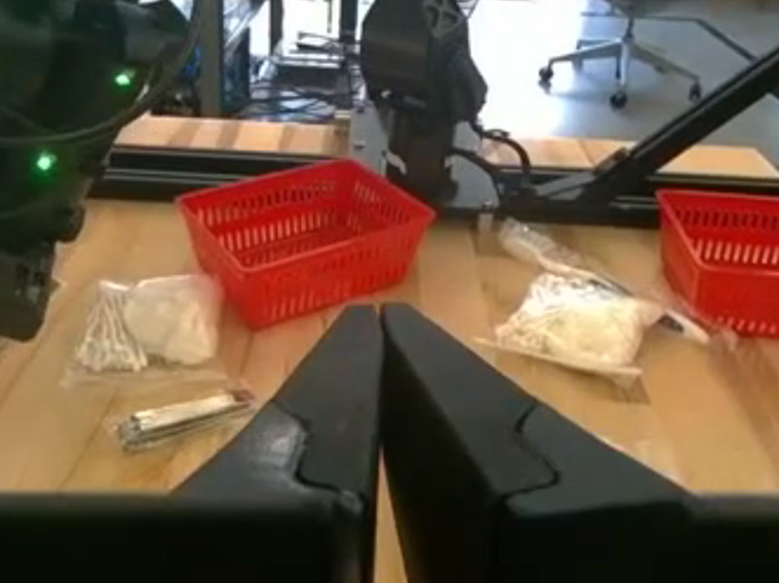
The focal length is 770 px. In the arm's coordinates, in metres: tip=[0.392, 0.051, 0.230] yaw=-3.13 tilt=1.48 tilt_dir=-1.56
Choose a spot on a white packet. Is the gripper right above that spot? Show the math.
White packet: pixel (149, 320)
Spot straight below the gripper: below the image
Gap right in the image ≈ -0.116 m
Gap up in the image ≈ 0.310 m
Image right, in the arm's axes = (cos(yaw), sin(yaw)) = (cos(-3.13), sin(-3.13)) = (-1.000, -0.012)
Image up, in the arm's axes = (-sin(yaw), cos(yaw)) = (0.012, -1.000)
Move = gap right * image right + gap up * image up = -0.116 * (-1.000, -0.012) + 0.310 * (0.012, -1.000) = (0.120, -0.309) m
New position = tip + move = (0.392, 0.051) + (0.120, -0.309) = (0.512, -0.258) m
Length of the move = sqrt(0.120^2 + (-0.309)^2) = 0.331 m
Lined up (within 0.02 m)? 0.331 >= 0.02, so no
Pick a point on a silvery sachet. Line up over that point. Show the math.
Silvery sachet: pixel (177, 414)
Spot straight below the gripper: below the image
Gap right in the image ≈ -0.089 m
Gap up in the image ≈ 0.246 m
Image right, in the arm's axes = (cos(yaw), sin(yaw)) = (cos(-3.13), sin(-3.13)) = (-1.000, -0.012)
Image up, in the arm's axes = (-sin(yaw), cos(yaw)) = (0.012, -1.000)
Move = gap right * image right + gap up * image up = -0.089 * (-1.000, -0.012) + 0.246 * (0.012, -1.000) = (0.092, -0.245) m
New position = tip + move = (0.392, 0.051) + (0.092, -0.245) = (0.484, -0.194) m
Length of the move = sqrt(0.092^2 + (-0.245)^2) = 0.262 m
Lined up already (within 0.02 m)? 0.262 >= 0.02, so no
